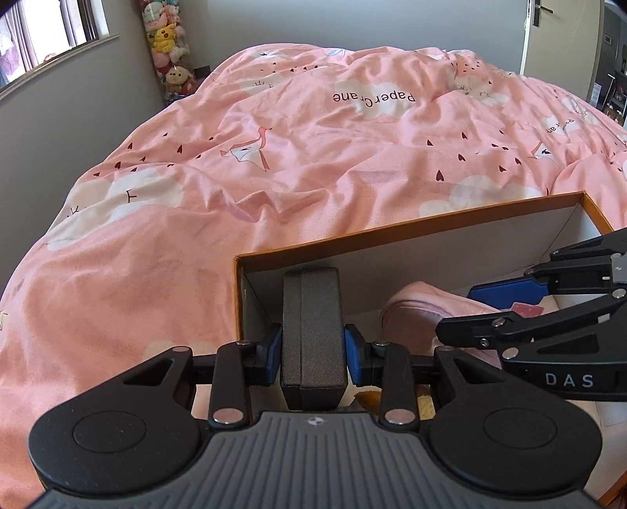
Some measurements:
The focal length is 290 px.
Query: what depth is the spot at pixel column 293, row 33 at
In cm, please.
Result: 150.0 centimeters
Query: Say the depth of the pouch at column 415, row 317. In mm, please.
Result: 180 millimeters
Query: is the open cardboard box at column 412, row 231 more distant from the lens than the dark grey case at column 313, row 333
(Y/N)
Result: Y
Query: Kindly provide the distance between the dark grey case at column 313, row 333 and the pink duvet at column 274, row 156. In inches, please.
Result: 13.4 inches
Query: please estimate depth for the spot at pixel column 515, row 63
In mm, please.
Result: 1342 millimeters
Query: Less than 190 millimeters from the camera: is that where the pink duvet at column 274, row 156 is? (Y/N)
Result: N
